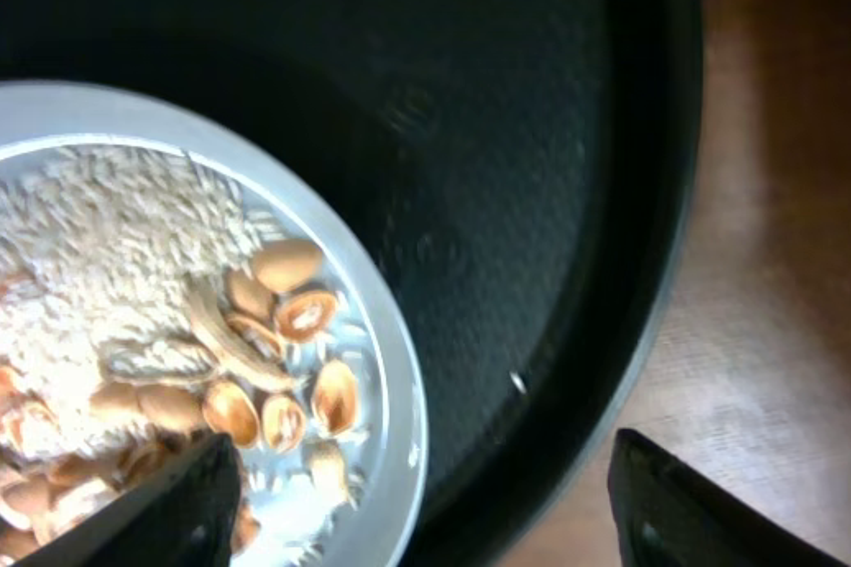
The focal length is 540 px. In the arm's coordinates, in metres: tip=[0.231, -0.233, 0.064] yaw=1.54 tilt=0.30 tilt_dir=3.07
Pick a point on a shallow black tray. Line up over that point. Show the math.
Shallow black tray: pixel (477, 104)
Going straight down, the gripper lands at: (422, 343)
Offset right in the image ≈ 0.015 m
Offset up in the image ≈ 0.072 m
Image right, in the arm's axes = (cos(yaw), sin(yaw)) = (cos(1.54), sin(1.54)) = (0.031, 1.000)
Image up, in the arm's axes = (-sin(yaw), cos(yaw)) = (-1.000, 0.031)
Move = offset right × image right + offset up × image up = 0.015 × (0.031, 1.000) + 0.072 × (-1.000, 0.031) = (-0.072, 0.017) m
Goal = tip + move = (0.231, -0.233) + (-0.072, 0.017) = (0.159, -0.216) m
Distance to move = √((-0.072)² + 0.017²) = 0.074 m
Already lined up (within 0.02 m)? 0.074 ≥ 0.02, so no
